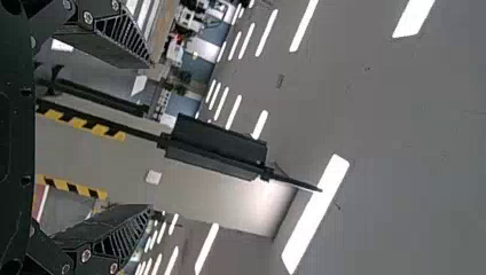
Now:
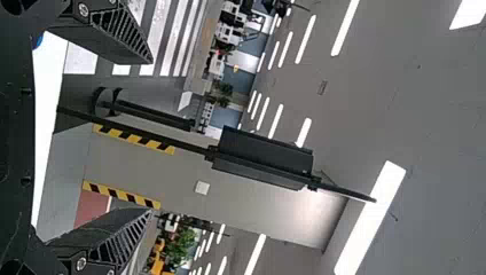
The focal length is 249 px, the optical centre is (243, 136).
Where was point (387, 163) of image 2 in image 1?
[334, 156]
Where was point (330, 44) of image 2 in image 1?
[289, 40]
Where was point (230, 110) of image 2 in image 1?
[188, 99]
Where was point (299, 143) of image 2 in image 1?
[255, 135]
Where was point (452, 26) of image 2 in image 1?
[394, 35]
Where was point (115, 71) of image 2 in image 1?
[55, 46]
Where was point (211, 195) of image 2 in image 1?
[163, 185]
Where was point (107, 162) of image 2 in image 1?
[43, 147]
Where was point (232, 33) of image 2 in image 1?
[192, 19]
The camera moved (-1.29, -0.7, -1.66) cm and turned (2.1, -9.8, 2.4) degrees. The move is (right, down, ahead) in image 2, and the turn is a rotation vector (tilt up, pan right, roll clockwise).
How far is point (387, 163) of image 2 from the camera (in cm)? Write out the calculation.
Match in image 1: (334, 156)
Lens distortion: small
With the camera's turn undone = (334, 156) rotated by (-2.1, 9.8, -2.4) degrees = (388, 162)
Disparity in x = 388 − 387 = 1 px, too small to triangulate
Depth by eye ≈ 219.9 cm
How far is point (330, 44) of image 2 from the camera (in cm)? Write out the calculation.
Match in image 1: (289, 40)
Lens distortion: small
With the camera's turn undone = (289, 40) rotated by (-2.1, 9.8, -2.4) degrees = (330, 43)
Disparity in y = 43 − 44 = -1 px, too small to triangulate
Depth by eye ≈ 439.0 cm
